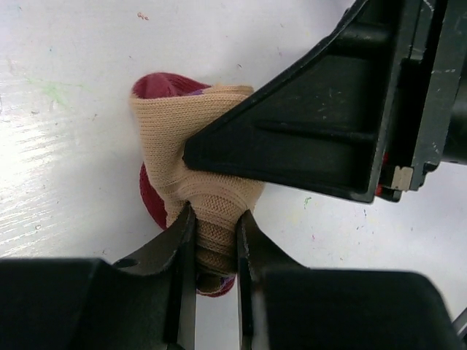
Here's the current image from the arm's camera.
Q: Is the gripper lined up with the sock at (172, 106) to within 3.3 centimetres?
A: No.
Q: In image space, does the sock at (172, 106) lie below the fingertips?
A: No.
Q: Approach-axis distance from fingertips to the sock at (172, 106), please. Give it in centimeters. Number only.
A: 2.4
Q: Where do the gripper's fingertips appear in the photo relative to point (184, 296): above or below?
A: Above.
